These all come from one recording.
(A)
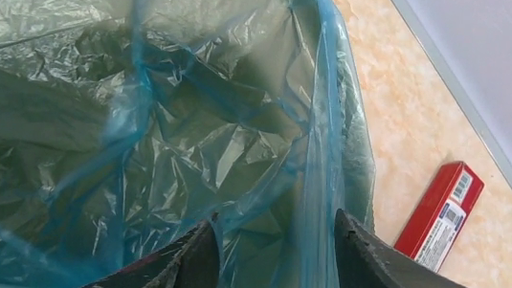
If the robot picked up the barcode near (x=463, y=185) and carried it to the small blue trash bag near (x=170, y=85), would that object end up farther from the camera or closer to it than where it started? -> Closer.
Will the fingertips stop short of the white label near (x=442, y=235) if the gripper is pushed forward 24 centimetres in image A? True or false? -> False.
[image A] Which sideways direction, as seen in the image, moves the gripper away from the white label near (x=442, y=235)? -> Left.
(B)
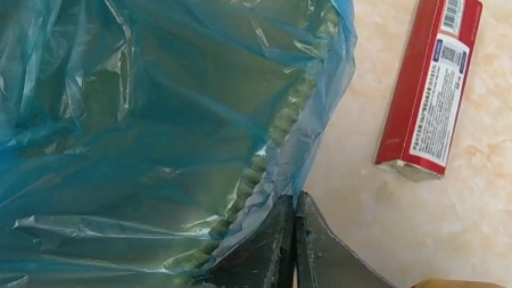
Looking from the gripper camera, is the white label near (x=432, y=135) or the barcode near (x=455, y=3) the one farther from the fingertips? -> The barcode.
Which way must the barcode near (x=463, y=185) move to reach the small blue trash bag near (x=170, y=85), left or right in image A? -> Left.
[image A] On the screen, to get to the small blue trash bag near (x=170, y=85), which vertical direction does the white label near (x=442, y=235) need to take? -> Up.
